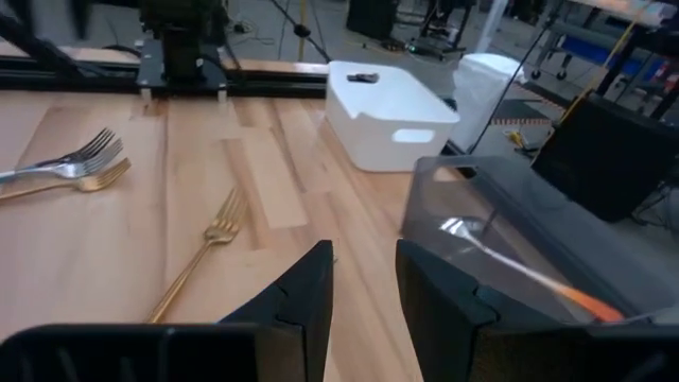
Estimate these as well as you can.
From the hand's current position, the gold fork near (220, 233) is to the left.
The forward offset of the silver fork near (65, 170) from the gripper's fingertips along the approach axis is 23.1 cm.
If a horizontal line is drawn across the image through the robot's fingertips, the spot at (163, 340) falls below it.
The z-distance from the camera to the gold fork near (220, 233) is 31.7 cm.
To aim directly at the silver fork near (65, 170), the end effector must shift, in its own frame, down.
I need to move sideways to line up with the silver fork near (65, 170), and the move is 28.3 cm left.
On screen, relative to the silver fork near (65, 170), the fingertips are lower.
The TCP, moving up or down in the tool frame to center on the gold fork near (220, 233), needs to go 9.1 cm down.
